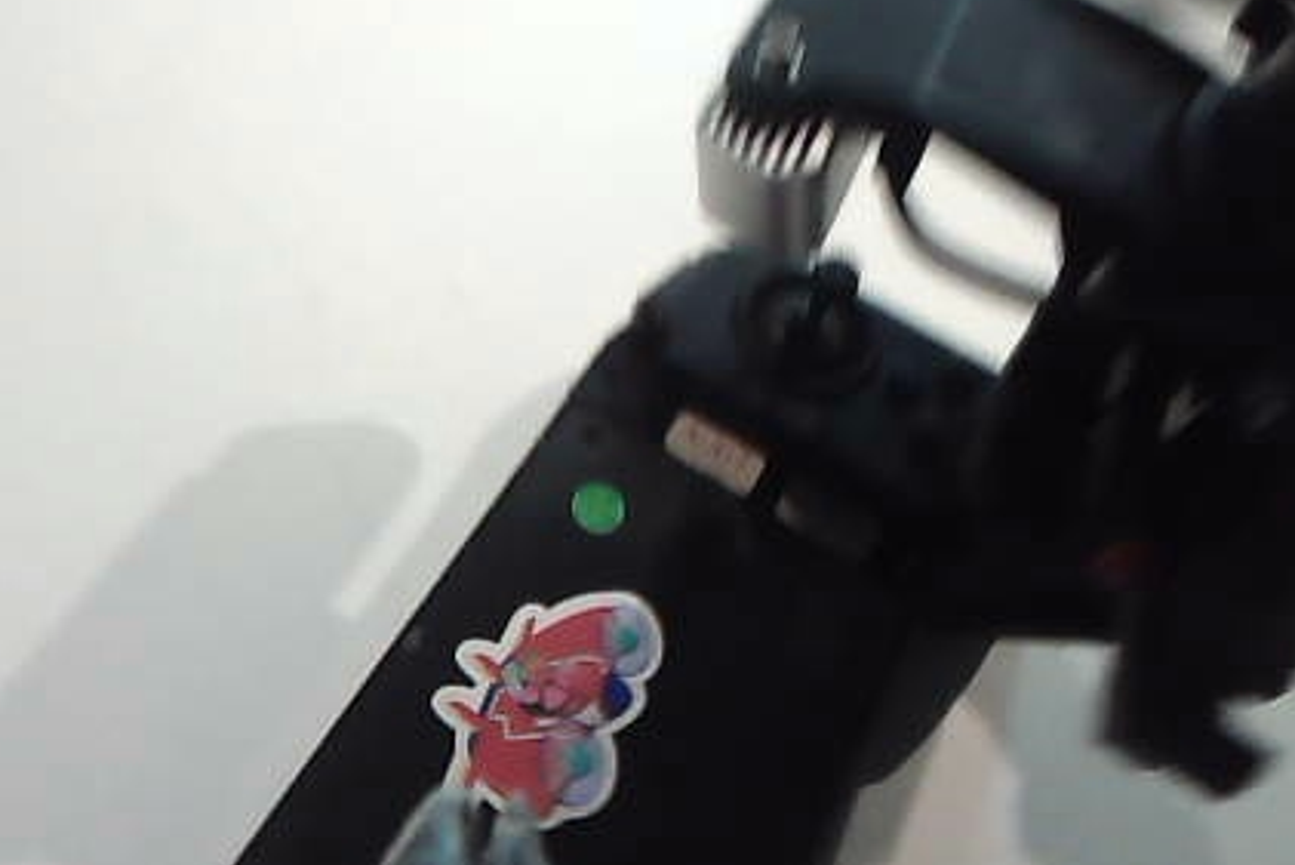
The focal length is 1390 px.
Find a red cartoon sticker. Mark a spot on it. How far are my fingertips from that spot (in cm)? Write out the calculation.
Where the fingertips would meet: pixel (476, 860), depth ~ 9.5 cm
Red cartoon sticker: pixel (542, 709), depth ~ 23.7 cm
Ahead = object depth - fingertip depth = 23.7 - 9.5 = 14.2 cm
Right of the fingertips ~ -0.3 cm
Down from the fingertips ~ 3.1 cm
Straight-line distance = sqrt(ahead**2 + right**2 + down**2) = sqrt(14.2**2 + (-0.3)**2 + 3.1**2) = 14.5 cm
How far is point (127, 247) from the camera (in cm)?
28.9
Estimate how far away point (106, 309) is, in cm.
28.0
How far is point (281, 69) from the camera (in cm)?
32.4
